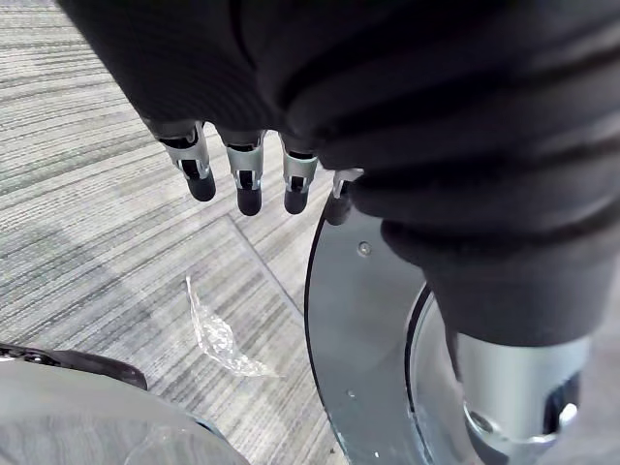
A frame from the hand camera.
[request] Looking at this photo, what's the depth of the surface at (62, 226)?
[reply] 35.3 centimeters
[request] how far is the surface at (171, 389) from the surface at (370, 449) in real life
[reply] 27.3 centimeters
[request] Depth of the surface at (179, 329) from the viewer?
[reply] 39.6 centimeters
[request] Which is at a greater distance from the camera, the surface at (597, 316) or the surface at (365, 422)?
[reply] the surface at (365, 422)
[request] Estimate depth: the surface at (171, 389).
[reply] 37.3 centimeters
[request] What is the depth value of the surface at (370, 449)?
[reply] 21.7 centimeters
[request] Give an estimate of the distance between the surface at (62, 226) and the surface at (597, 316).
[reply] 46.7 centimeters
[request] the depth at the surface at (78, 287)?
[reply] 34.7 centimeters
